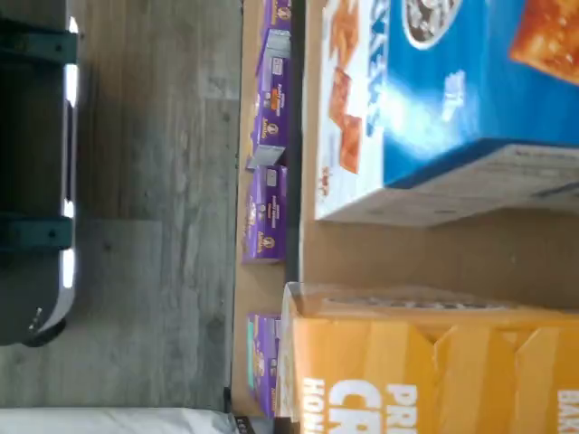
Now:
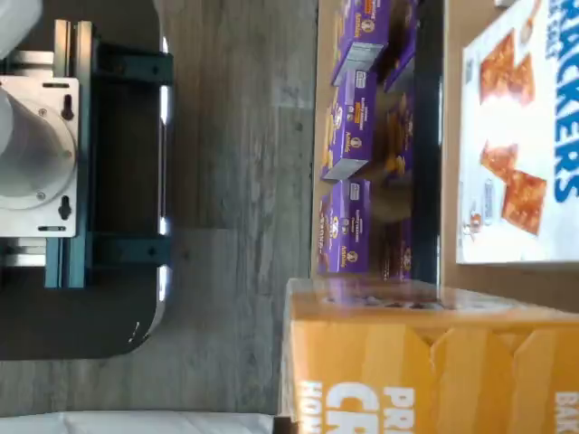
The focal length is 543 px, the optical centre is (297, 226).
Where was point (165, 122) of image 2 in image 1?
[73, 104]
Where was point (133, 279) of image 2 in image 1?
[34, 264]
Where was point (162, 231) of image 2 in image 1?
[67, 214]
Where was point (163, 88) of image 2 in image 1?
[68, 67]
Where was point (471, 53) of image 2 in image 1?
[327, 11]
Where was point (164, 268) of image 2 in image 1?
[70, 253]
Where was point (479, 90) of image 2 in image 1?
[330, 43]
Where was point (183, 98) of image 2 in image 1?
[105, 85]
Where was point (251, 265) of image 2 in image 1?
[177, 256]
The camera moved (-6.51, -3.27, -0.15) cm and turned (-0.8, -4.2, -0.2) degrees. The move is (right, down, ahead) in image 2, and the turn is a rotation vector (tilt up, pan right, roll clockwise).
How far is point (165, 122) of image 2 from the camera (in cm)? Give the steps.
Same point in image 1: (73, 104)
Lens distortion: small
Without the rotation = (73, 104) rotated by (0.8, 4.2, 0.2) degrees = (118, 99)
Disparity in x = 118 − 165 = -47 px
Pixels from centre = 118 − 297 = -179 px
Depth = (focal length × move right − pixels from centre × move ahead) / disparity = (543 × (-6.51) − (-179) × (-0.15)) / (-47) = (-3534.93 − 26.85) / (-47) = -3561.78 / (-47) = 75.8 cm
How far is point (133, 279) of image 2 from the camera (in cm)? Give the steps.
Same point in image 1: (34, 264)
Lens distortion: small
Without the rotation = (34, 264) rotated by (0.8, 4.2, 0.2) degrees = (82, 254)
Disparity in x = 82 − 133 = -51 px
Pixels from centre = 82 − 297 = -215 px
Depth = (focal length × move right − pixels from centre × move ahead) / disparity = (543 × (-6.51) − (-215) × (-0.15)) / (-51) = (-3534.93 − 32.25) / (-51) = -3567.18 / (-51) = 69.9 cm
